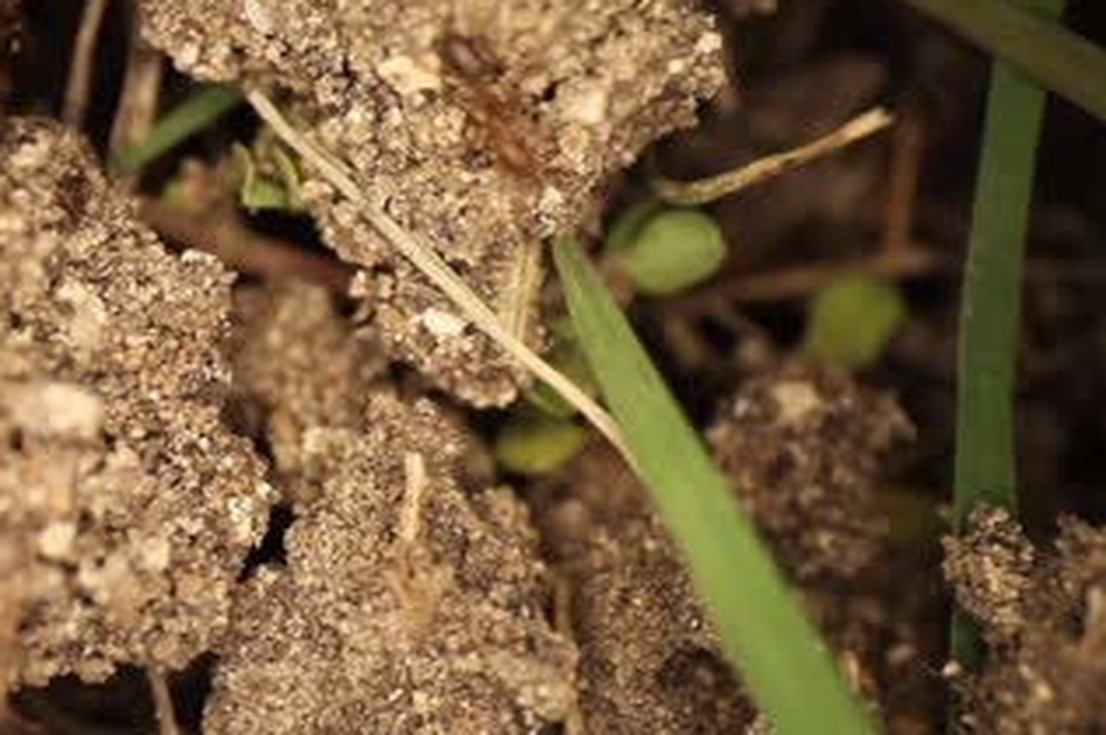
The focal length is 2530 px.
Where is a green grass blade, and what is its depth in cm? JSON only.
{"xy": [176, 127], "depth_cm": 8.5}
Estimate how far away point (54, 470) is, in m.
0.072
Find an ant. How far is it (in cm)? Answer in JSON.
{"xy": [491, 103], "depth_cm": 7.5}
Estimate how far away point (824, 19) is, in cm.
10.3
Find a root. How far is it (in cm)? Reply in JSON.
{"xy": [432, 267], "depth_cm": 7.8}
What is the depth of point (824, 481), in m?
0.088
